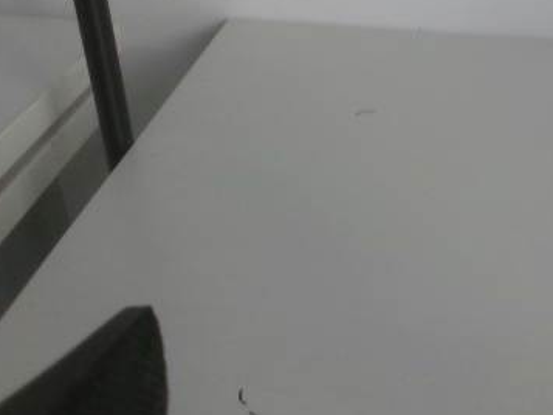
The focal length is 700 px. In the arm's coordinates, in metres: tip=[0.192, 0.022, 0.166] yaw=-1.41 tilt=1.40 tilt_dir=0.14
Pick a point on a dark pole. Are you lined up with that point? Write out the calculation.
Dark pole: pixel (95, 31)
Going straight down, the gripper lands: below the picture
Gap right in the picture: about -0.149 m
Gap up in the picture: about 0.302 m
Picture right, in the arm's axes = (cos(yaw), sin(yaw)) = (cos(-1.41), sin(-1.41)) = (0.160, -0.987)
Picture up, in the arm's axes = (-sin(yaw), cos(yaw)) = (0.987, 0.160)
Move = gap right * picture right + gap up * picture up = -0.149 * (0.160, -0.987) + 0.302 * (0.987, 0.160) = (0.274, 0.195) m
Target = tip + move = (0.192, 0.022) + (0.274, 0.195) = (0.466, 0.217) m
Length of the move = sqrt(0.274^2 + 0.195^2) = 0.336 m
Lined up (within 0.02 m)? 0.336 >= 0.02, so no
